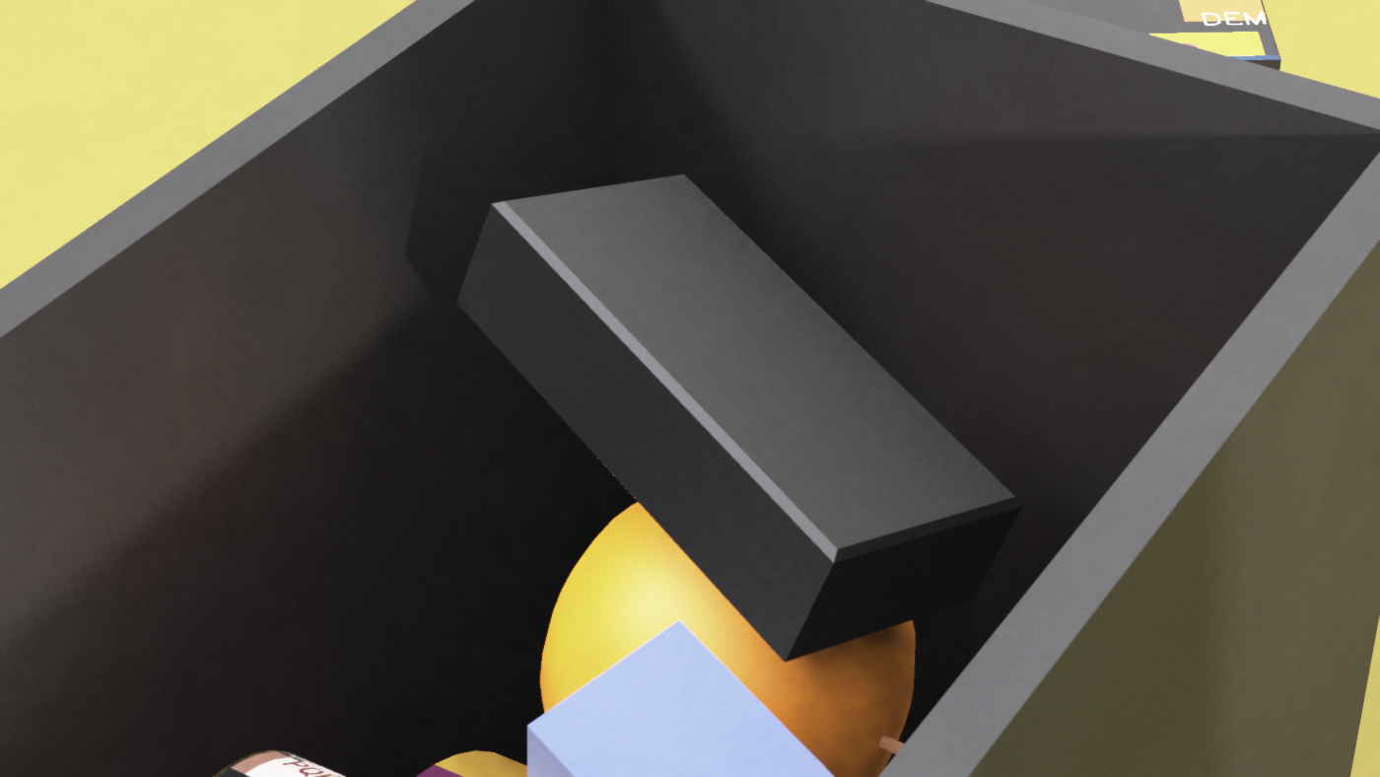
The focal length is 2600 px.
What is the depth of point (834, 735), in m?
0.486
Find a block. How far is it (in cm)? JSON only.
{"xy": [736, 411], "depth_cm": 47.0}
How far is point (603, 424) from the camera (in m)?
0.486
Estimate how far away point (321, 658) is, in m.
0.564
